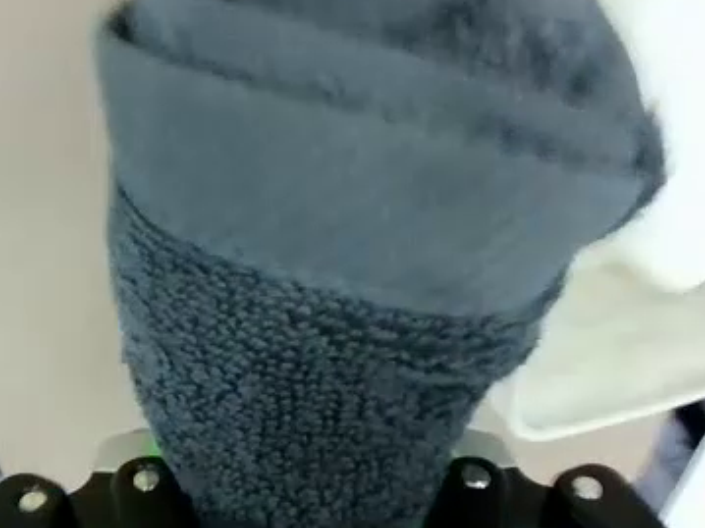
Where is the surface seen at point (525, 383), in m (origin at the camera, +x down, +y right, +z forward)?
(0.074, 0.106, 0.426)

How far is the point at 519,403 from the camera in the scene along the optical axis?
0.40 m

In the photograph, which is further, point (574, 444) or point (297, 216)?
point (574, 444)

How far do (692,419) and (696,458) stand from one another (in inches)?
1.84

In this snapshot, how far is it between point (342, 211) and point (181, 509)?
0.05 meters

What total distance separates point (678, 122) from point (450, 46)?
32.4 cm

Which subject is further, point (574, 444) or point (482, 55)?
point (574, 444)

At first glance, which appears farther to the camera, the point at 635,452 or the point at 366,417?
the point at 635,452

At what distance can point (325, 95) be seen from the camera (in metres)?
0.08

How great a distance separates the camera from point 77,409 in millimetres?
463

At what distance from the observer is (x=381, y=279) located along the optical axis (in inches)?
3.51

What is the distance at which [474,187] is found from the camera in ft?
0.28

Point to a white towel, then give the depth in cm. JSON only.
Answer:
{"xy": [692, 130], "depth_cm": 36.0}

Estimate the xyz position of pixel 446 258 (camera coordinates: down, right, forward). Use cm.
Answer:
(-0.1, 1.2, 8.8)

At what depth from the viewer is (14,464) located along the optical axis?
0.48m

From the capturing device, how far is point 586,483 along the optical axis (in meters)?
0.11

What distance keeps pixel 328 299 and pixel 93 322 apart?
37.4cm

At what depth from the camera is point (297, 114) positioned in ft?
0.28
